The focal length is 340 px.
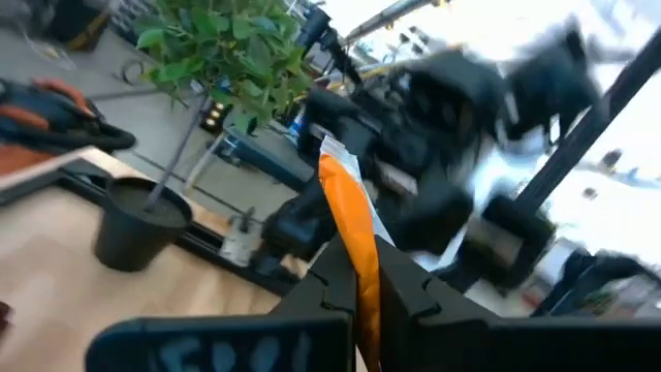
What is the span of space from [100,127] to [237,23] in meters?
1.385

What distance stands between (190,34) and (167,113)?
373.1 centimetres

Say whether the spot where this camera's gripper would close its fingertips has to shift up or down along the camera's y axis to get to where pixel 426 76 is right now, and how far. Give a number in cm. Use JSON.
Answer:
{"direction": "up", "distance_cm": 8.8}

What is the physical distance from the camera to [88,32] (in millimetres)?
3412

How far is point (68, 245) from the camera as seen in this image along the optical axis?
44.6cm

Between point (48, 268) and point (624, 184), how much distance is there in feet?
11.032

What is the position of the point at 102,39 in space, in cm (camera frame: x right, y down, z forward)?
(-272.1, -176.2, 390.2)

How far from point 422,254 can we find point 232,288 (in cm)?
45.2

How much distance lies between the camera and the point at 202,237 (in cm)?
61.7

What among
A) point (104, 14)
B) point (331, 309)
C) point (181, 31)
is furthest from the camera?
point (104, 14)

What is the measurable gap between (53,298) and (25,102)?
1.272 meters

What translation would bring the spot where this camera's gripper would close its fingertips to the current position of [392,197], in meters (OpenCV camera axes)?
(0.031, -0.013, 0.120)

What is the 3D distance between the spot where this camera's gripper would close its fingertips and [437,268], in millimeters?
119

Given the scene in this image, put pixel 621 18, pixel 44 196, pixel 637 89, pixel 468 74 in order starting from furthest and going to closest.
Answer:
pixel 621 18 → pixel 637 89 → pixel 44 196 → pixel 468 74

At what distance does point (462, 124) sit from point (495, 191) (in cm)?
4.6

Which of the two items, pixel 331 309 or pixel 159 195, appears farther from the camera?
pixel 159 195

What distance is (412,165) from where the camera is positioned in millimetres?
225

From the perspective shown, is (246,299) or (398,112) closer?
(398,112)

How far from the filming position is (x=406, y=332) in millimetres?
65

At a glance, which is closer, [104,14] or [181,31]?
[181,31]

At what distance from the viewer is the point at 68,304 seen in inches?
14.88

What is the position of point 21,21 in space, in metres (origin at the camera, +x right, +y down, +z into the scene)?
(-2.946, -1.584, 3.137)

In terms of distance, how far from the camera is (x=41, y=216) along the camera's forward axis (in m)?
0.459

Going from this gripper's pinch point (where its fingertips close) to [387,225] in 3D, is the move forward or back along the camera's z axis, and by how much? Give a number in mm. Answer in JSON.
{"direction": "forward", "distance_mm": 80}

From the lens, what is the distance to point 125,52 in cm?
402.9

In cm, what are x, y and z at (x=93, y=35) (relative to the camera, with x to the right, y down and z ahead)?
(-251.5, -160.9, 346.7)

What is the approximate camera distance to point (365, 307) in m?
0.081
